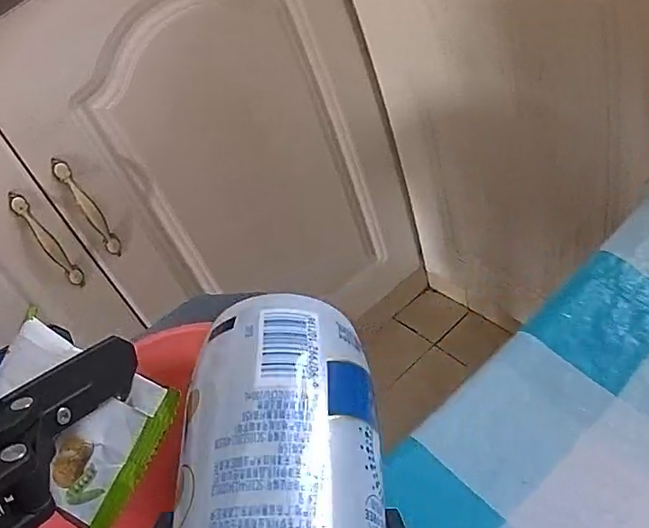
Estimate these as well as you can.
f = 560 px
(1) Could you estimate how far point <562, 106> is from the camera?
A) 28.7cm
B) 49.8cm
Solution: B
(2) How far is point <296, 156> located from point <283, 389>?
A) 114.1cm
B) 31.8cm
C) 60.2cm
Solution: C
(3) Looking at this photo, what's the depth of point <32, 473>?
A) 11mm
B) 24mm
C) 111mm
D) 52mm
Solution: C
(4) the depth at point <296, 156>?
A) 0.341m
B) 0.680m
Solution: B
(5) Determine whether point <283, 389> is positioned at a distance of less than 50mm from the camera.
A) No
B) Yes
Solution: A
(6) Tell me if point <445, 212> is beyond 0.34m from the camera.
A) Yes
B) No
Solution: A
